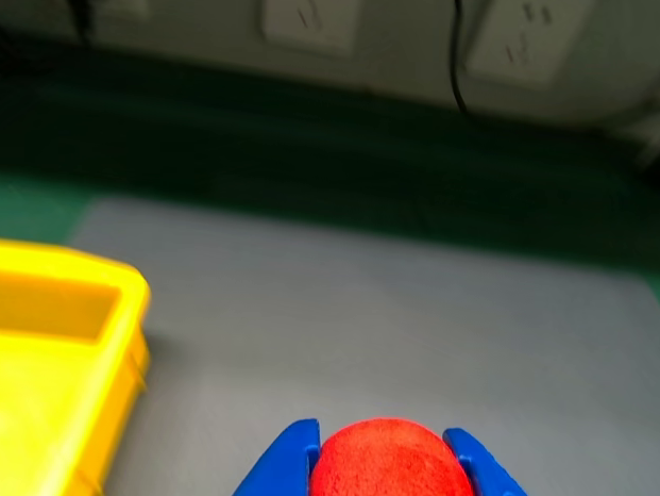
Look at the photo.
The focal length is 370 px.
Work out how far point x=213, y=155 is from the camera's viewpoint. In centimetres, please. No need to be exact. Answer: 36
Say how far point x=506, y=27 is from point x=369, y=264. In centimetres, please. No need to be exact. Answer: 31
Tell me: point x=353, y=416 or point x=624, y=303, which is nearer the camera? Answer: point x=353, y=416
What's the distance between point x=624, y=303 and point x=381, y=251 in centimetres? No need to be exact. Answer: 18
